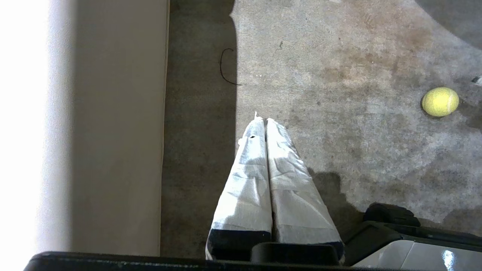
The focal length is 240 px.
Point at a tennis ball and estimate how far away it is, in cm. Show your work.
Position in the image: (440, 101)
Edges: (435, 88), (444, 116)
Apparent size = sqrt((444 - 435)^2 + (116 - 88)^2) = 29 px
Actual size: about 6.7 cm
Distance = focal length * actual size / apparent size = 240 * 6.7 / 29 = 55.4 cm
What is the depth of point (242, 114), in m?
0.601
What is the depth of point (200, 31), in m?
0.598
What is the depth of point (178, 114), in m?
0.599
